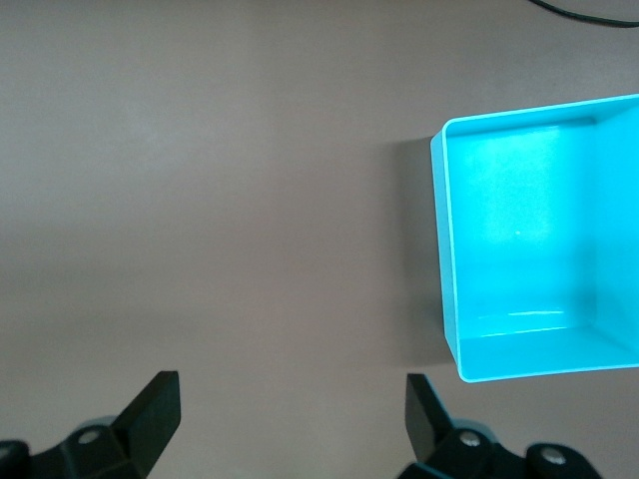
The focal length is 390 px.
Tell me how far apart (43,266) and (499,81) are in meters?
0.703

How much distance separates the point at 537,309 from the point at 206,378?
50.4 cm

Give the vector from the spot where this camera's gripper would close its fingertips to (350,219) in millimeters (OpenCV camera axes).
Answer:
(52, -91, 382)

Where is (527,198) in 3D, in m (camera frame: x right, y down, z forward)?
(0.284, -0.059, 0.531)

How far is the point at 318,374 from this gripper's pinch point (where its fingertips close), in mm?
444

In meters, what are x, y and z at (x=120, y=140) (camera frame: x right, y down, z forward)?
(-0.284, -0.142, 0.540)

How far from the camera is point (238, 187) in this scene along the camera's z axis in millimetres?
545

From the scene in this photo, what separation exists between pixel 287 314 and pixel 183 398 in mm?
215

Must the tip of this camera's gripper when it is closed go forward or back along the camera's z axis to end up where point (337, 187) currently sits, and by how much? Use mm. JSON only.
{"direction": "forward", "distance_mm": 376}

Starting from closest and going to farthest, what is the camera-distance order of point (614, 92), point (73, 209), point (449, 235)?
1. point (449, 235)
2. point (614, 92)
3. point (73, 209)

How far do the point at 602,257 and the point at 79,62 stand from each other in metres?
0.766

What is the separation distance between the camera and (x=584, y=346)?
0.497 m

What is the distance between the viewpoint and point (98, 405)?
60.6 cm

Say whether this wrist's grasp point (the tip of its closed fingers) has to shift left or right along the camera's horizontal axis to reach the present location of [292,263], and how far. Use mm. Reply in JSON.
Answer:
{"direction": "left", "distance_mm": 32}

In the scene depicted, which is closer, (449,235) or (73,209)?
(449,235)

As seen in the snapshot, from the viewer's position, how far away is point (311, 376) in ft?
1.919

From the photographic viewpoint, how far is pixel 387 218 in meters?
0.544

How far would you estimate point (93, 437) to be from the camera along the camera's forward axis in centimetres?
10.5

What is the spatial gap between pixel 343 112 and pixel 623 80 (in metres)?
0.368

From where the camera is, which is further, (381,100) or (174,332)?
(174,332)

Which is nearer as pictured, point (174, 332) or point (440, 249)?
point (440, 249)

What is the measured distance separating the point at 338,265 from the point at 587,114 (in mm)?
375

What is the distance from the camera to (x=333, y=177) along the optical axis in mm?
537

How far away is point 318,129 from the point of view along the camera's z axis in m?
0.528

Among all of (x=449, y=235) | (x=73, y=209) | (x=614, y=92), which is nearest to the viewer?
(x=449, y=235)

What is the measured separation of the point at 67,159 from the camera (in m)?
0.547

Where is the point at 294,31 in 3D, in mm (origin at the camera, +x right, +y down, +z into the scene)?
(-37, -278, 509)
